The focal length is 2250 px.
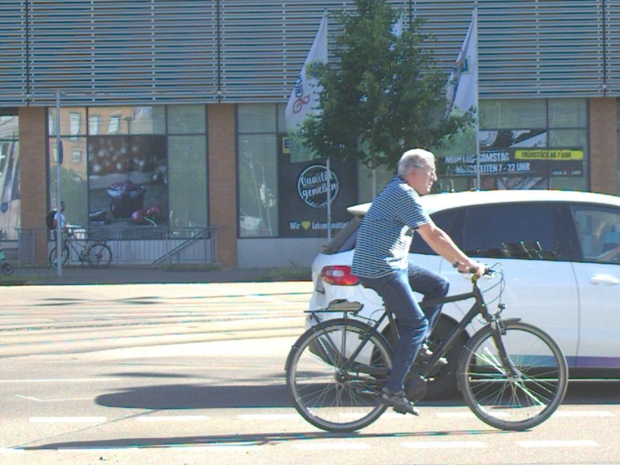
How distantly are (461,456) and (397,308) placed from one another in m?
1.52

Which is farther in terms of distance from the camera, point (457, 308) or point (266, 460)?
point (457, 308)

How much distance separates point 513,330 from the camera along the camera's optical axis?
14443 mm

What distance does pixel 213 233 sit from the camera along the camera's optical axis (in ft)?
209

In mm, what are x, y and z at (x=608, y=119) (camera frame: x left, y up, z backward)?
(-8366, 3155, -63075)

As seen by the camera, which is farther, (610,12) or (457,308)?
(610,12)

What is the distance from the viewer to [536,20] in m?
62.5

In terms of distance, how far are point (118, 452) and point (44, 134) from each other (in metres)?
50.9

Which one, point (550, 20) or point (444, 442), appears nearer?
point (444, 442)

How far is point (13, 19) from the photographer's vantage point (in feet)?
208

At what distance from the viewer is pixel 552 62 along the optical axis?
62.5 meters

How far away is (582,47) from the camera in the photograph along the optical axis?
62.4 metres

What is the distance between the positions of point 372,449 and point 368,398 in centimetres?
72

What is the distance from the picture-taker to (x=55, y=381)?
1820 cm

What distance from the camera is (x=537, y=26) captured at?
62575 mm

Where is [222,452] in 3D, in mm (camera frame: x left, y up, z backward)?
(517, -1306, -13411)

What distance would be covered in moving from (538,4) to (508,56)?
163cm

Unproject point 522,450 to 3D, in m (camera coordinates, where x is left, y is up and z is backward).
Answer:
(-1.28, -1.30, -13.54)

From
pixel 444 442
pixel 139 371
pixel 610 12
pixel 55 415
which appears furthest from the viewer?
pixel 610 12

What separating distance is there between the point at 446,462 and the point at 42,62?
5108 cm

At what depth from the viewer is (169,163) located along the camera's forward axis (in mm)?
63648

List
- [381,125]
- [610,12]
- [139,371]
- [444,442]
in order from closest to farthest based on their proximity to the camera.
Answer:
[444,442]
[139,371]
[381,125]
[610,12]

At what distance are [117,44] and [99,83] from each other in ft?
3.97
